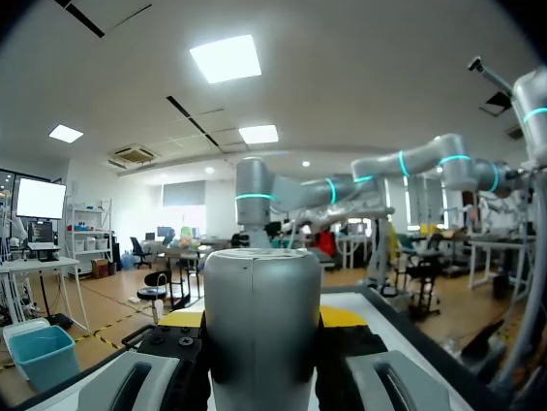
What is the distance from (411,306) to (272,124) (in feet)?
10.638

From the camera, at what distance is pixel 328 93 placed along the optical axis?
2.252m

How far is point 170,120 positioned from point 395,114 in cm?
336.7

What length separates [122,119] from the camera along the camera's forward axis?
2.187 m

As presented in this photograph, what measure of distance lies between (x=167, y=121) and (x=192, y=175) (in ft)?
8.193

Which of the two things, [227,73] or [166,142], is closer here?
[227,73]

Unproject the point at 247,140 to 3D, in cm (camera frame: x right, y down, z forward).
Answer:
(-46.5, -119.0, 357.4)

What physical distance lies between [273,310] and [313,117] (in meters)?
3.215

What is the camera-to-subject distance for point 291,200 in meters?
0.625

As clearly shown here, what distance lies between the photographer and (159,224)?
507.6 centimetres

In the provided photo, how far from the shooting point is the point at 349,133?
10.875 ft

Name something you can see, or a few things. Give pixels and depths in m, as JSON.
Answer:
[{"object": "probe", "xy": [261, 348], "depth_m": 0.064}]

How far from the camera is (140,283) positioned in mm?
3021

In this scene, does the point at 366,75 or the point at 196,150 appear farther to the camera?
the point at 196,150

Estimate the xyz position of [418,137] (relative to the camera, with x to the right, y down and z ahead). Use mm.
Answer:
(2813, -1373, 3095)

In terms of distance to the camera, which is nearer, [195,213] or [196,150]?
[196,150]

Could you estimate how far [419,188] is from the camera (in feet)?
12.941

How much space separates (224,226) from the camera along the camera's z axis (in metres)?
4.914
